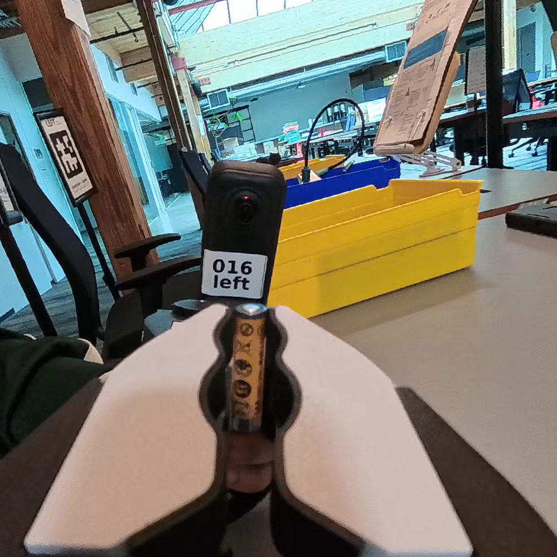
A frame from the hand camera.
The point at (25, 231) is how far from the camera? I'd say 194.5 in.
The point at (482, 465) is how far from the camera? I'd say 3.0 in.
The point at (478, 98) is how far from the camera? I'd say 170.6 in.
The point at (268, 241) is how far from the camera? I'd say 10.7 in.
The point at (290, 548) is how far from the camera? I'd say 2.8 in.
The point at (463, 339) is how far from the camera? I'd say 16.3 in.
